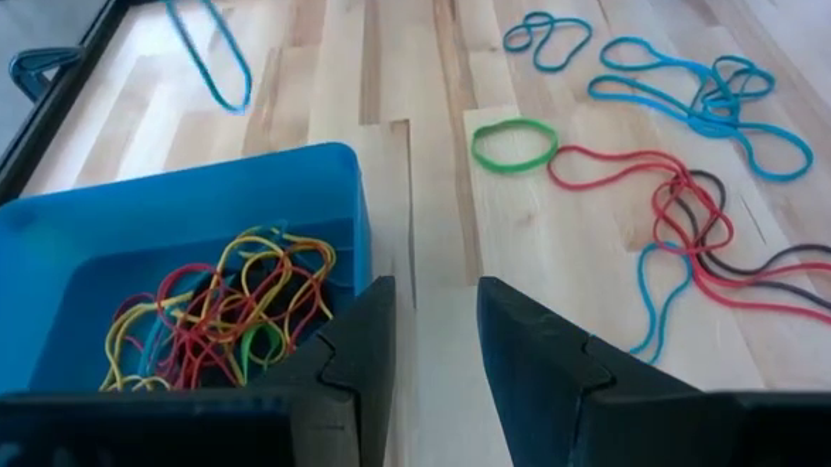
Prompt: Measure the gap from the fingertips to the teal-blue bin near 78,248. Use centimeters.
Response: 34.2

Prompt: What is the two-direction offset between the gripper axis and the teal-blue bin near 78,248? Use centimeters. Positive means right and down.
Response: -25.1, 8.4

